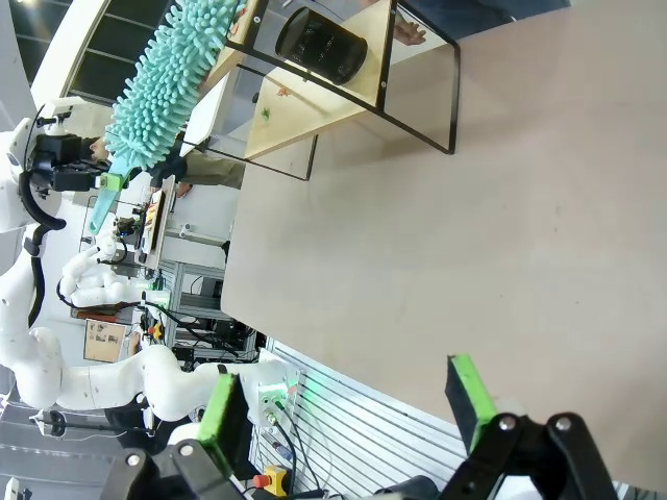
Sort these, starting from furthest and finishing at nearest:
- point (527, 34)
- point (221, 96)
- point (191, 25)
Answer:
point (221, 96)
point (527, 34)
point (191, 25)

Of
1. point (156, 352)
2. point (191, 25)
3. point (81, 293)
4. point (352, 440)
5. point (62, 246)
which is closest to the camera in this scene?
point (191, 25)

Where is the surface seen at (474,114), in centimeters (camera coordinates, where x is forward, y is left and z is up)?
(50.1, -20.8, 21.2)

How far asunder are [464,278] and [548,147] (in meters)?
0.206

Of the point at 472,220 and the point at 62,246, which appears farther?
the point at 62,246

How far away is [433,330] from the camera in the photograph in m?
0.505

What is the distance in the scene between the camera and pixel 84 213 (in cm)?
456.5

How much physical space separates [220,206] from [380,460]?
3.741 meters

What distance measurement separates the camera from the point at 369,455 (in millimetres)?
736

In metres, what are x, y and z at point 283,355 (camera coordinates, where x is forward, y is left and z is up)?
(1.067, 0.148, -0.288)

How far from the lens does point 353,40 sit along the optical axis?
1.532 ft

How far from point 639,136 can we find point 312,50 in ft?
1.423

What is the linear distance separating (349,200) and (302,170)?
0.217m

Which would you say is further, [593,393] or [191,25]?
[191,25]

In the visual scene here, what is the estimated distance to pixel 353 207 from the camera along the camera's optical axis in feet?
2.275

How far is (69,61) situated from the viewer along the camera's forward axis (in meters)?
3.789

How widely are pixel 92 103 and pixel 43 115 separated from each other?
525.2 centimetres

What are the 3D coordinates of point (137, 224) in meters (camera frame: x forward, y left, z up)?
(2.447, 1.424, 0.237)

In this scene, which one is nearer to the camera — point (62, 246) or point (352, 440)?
point (352, 440)

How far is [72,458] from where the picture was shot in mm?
3207

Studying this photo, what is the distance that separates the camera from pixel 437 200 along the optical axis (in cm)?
53.9

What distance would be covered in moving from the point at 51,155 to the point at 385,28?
20.46 inches

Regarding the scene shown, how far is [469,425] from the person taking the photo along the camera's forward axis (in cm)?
10.3
